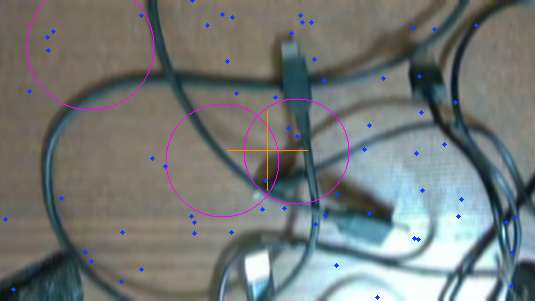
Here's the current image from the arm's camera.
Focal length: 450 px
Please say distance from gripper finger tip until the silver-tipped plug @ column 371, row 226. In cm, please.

12.9 centimetres.

